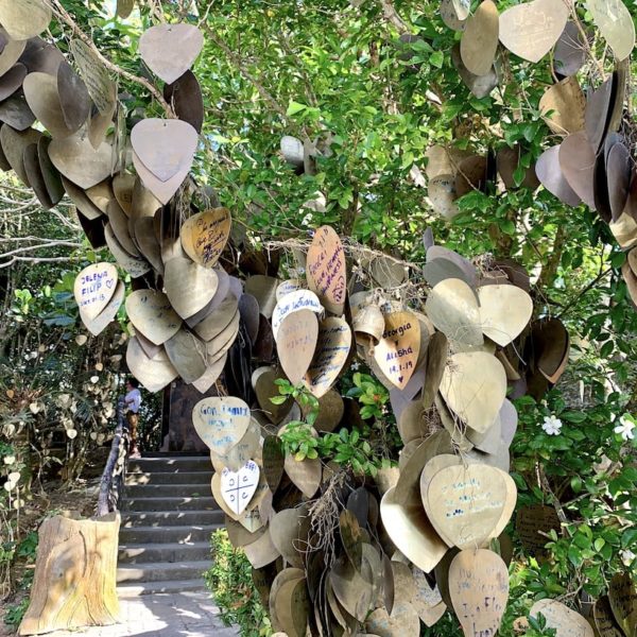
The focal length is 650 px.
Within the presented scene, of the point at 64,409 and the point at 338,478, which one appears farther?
the point at 64,409

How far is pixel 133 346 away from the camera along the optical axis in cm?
98

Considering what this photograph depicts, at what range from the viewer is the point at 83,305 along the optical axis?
1009mm

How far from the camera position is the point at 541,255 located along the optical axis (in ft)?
6.78

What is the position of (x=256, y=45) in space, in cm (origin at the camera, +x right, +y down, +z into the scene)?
(-27, -117, 277)

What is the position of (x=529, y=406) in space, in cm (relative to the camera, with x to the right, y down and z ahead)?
(48, 20, 148)

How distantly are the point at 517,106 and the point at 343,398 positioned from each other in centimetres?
75

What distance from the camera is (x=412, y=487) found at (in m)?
0.83

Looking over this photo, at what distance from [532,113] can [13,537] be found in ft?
18.5

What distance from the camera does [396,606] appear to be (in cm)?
110

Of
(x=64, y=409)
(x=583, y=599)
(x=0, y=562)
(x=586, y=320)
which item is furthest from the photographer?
(x=64, y=409)

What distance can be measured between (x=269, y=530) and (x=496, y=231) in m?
1.15

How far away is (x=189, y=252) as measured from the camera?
3.13ft

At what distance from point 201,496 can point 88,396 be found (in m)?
1.61

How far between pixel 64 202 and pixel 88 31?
171cm

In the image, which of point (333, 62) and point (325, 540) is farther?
point (333, 62)

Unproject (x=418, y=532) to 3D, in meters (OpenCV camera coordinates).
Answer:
(0.13, 0.27, 0.81)

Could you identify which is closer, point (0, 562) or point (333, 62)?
point (333, 62)

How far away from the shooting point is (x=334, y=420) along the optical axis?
1367mm

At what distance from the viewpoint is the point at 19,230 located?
598 centimetres

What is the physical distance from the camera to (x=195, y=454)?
25.5ft

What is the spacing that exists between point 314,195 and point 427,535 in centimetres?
129

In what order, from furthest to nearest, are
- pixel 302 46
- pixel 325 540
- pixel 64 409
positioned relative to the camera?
pixel 64 409, pixel 302 46, pixel 325 540
